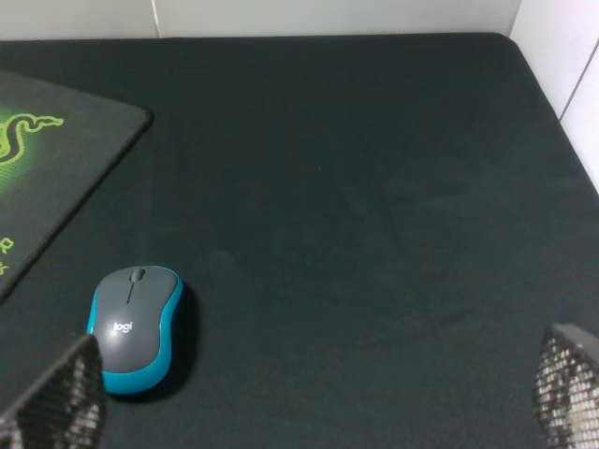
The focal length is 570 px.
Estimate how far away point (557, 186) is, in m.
0.503
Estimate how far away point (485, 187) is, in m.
0.500
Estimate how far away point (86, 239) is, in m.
0.451
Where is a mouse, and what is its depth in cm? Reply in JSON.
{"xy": [136, 298], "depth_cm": 37.8}
